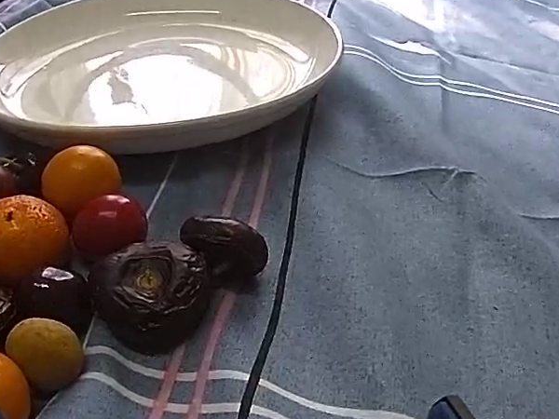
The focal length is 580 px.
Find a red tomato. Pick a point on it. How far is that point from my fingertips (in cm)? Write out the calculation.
Where the fingertips would meet: at (223, 406), depth ≈ 12.9 cm
Red tomato: at (114, 222), depth ≈ 23.9 cm
Ahead = object depth - fingertip depth = 23.9 - 12.9 = 11.0 cm
Right of the fingertips ≈ -4.5 cm
Down from the fingertips ≈ -4.8 cm
Total distance = √(ahead² + right² + down²) = √(11.0² + (-4.5)² + (-4.8)²) = 12.8 cm
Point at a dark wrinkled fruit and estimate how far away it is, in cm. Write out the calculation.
Position in the image: (150, 289)
Edges: (96, 309), (210, 286)
Apparent size = √((210 - 96)² + (309 - 286)²) = 116 px
Real size ≈ 4.4 cm
Depth = focal length · real size / apparent size = 580 · 4.4 / 116 = 22.0 cm
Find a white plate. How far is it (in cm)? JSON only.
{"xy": [166, 66], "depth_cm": 40.0}
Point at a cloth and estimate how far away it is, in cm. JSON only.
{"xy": [523, 217], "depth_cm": 26.1}
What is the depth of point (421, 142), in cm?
30.3
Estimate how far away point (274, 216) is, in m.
0.274
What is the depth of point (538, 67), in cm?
42.1
